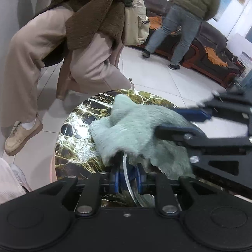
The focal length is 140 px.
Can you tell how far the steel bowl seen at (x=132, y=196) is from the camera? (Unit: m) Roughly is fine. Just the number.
0.10

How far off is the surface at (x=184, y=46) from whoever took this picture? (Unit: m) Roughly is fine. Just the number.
1.33

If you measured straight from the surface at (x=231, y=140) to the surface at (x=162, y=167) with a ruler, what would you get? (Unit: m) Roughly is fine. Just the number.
0.08

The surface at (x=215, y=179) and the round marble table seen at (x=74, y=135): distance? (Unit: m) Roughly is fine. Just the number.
0.17

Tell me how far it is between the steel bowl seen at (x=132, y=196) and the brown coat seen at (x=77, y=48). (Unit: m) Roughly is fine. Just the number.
0.50

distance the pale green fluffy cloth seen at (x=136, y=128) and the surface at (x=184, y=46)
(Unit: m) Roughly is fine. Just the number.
1.61

